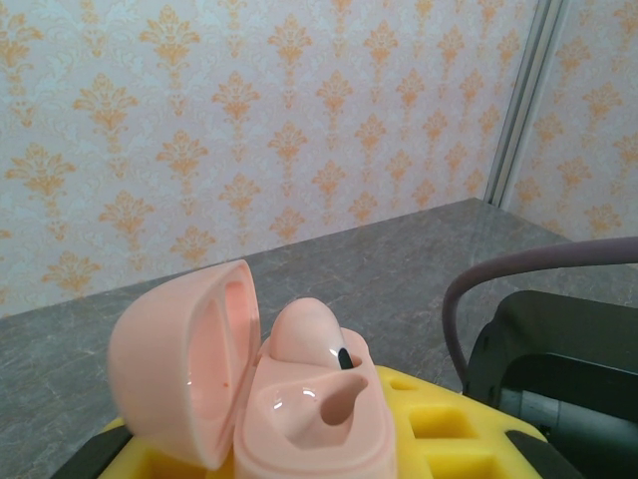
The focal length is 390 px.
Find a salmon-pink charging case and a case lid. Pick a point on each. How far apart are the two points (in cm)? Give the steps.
Salmon-pink charging case: at (309, 434), depth: about 6.3 cm
Case lid: at (174, 359), depth: about 5.5 cm
Gap across the image: about 2.4 cm
Depth gap = 6.3 - 5.5 = 0.8 cm
Distance = sqrt(gap across the image^2 + depth gap^2) = sqrt(2.4^2 + 0.8^2) = 2.5 cm
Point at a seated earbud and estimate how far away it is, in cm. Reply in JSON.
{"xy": [304, 334], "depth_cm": 7.8}
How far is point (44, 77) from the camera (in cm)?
36.7
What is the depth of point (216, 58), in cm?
44.0
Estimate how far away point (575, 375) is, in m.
0.12
